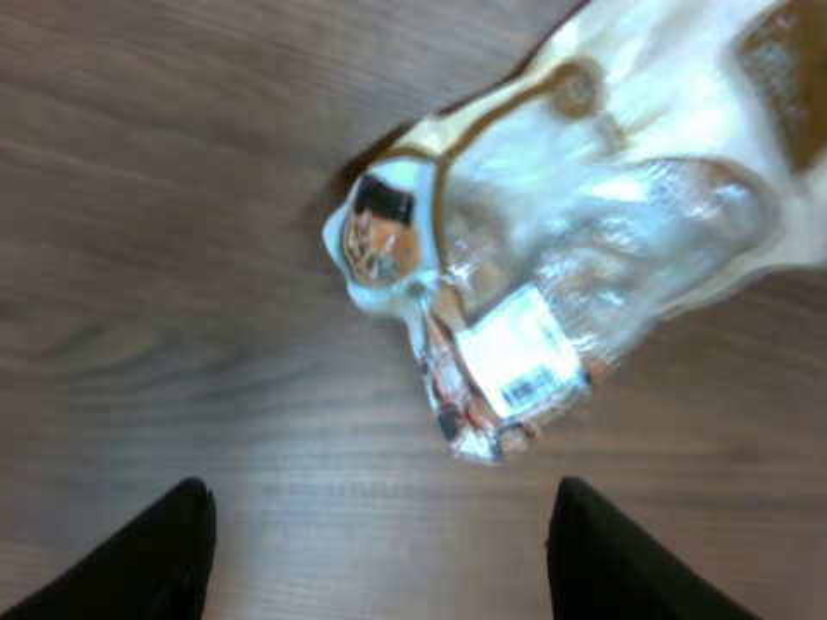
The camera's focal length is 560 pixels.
the white printed label width across = 3.8 centimeters
the bag seen at column 669, row 166 distance from the white printed label seen at column 519, row 355 = 9.1 centimeters
